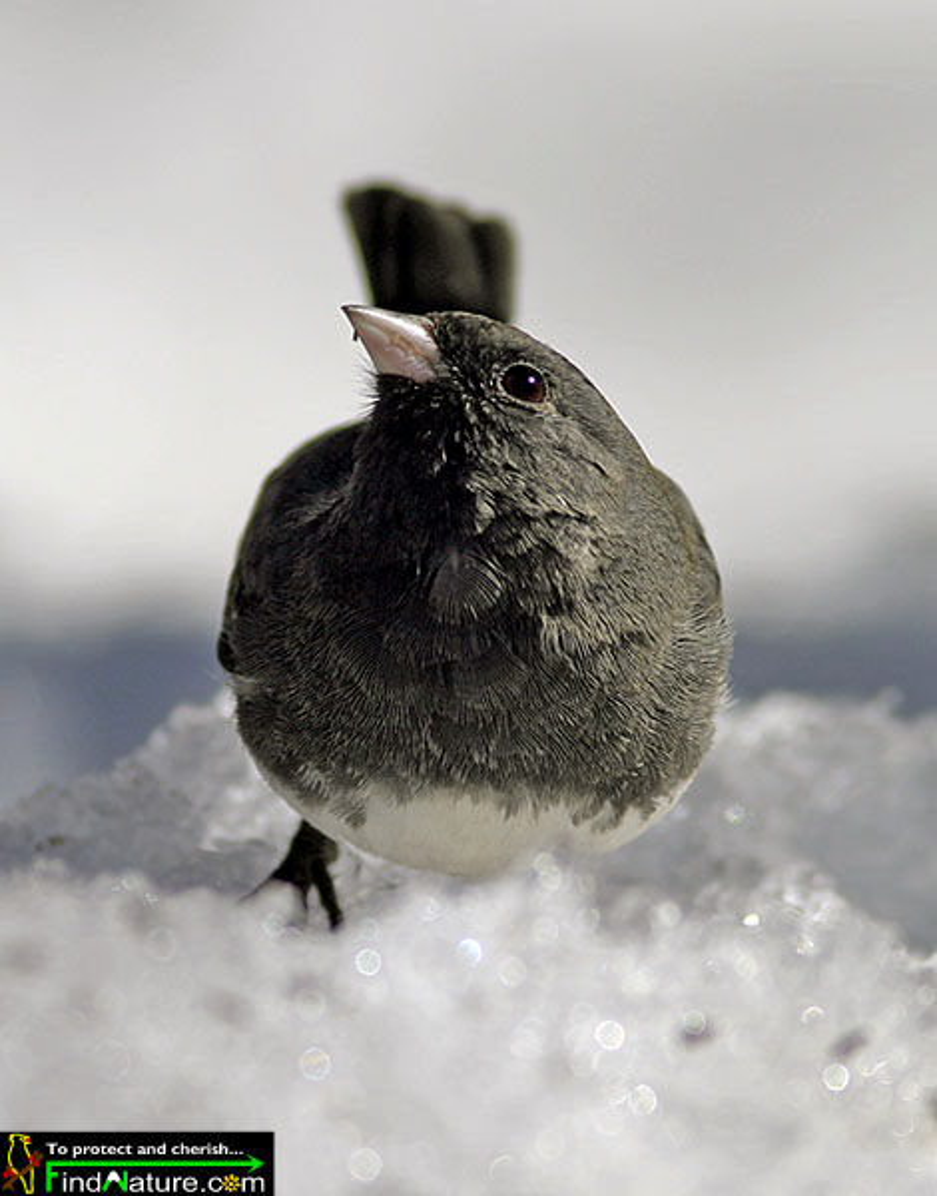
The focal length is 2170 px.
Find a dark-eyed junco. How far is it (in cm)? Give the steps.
Location: (471, 589)
Edge pixels: (441, 206), (489, 870)
Apparent span = sqrt((489 - 441)^2 + (870 - 206)^2) = 666 px
Real span ≈ 8.6 cm
Distance from the camera = focal length * real span / apparent span = 2170 * 8.6 / 666 = 28.0 cm
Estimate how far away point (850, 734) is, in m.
0.376
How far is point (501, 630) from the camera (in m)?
0.275
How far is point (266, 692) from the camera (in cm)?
29.5
